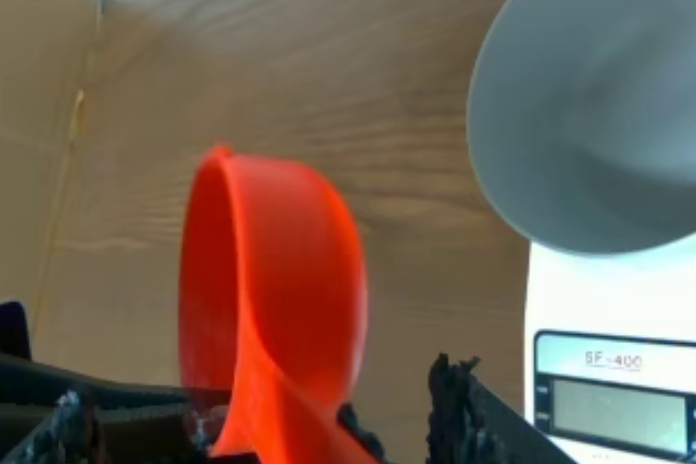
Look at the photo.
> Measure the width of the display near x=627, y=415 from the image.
2.0cm.
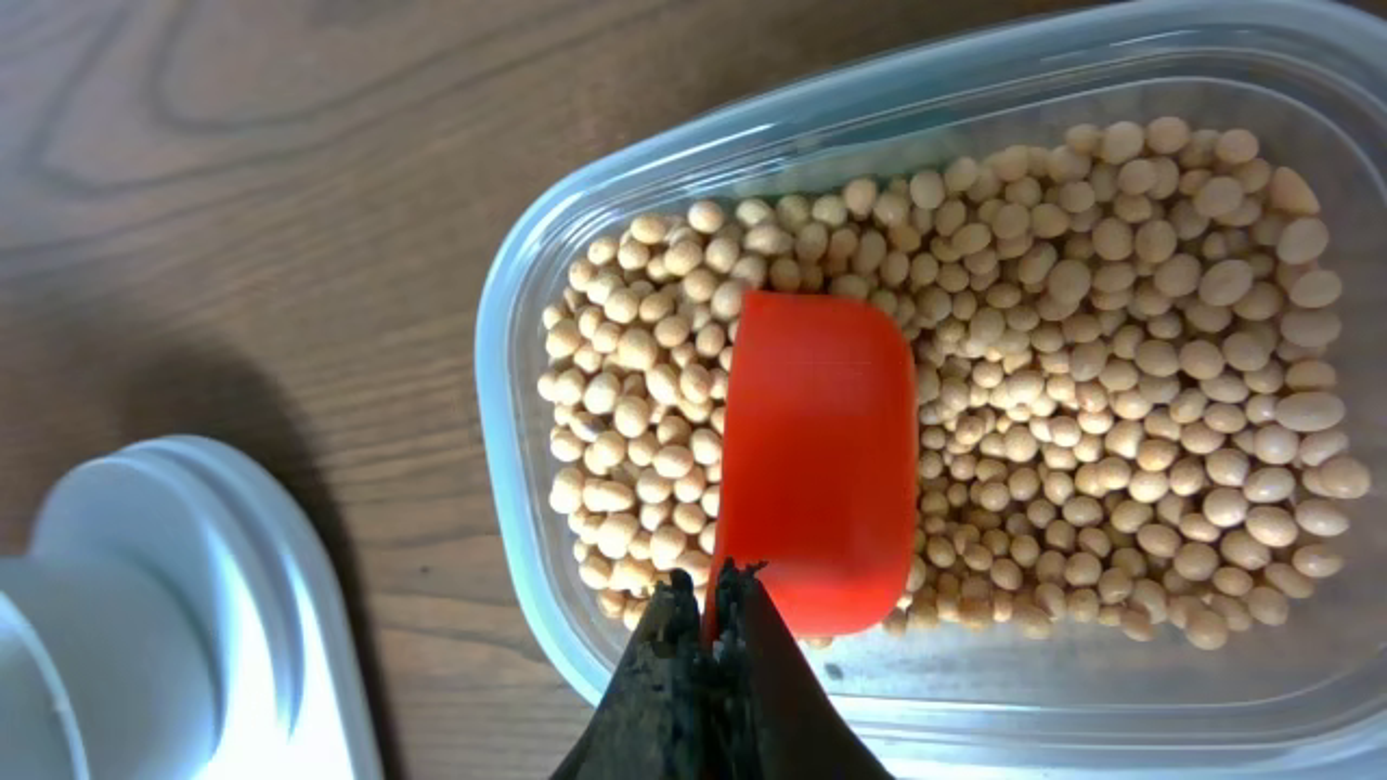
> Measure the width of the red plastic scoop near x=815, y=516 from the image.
3.1cm.
